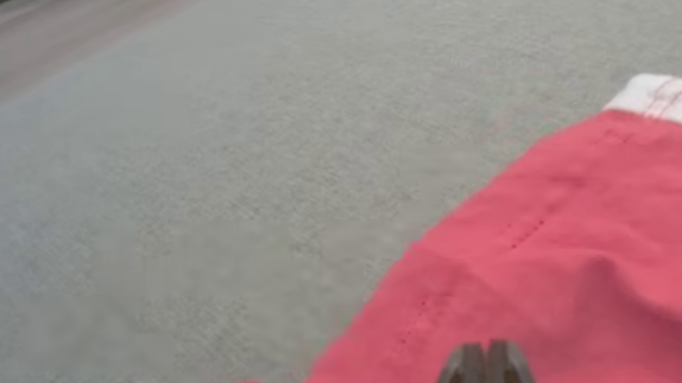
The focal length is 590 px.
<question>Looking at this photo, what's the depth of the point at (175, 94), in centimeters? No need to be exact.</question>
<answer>33 centimeters, roughly.</answer>
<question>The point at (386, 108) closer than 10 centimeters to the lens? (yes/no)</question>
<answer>No</answer>
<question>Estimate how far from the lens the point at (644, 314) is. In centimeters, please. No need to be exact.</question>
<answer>Estimated at 10 centimeters.</answer>
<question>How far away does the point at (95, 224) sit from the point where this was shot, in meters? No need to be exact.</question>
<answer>It's about 0.26 meters away.</answer>
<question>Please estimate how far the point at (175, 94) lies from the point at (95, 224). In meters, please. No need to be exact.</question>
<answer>Best guess: 0.10 meters.</answer>
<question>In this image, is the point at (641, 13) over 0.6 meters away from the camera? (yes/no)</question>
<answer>No</answer>
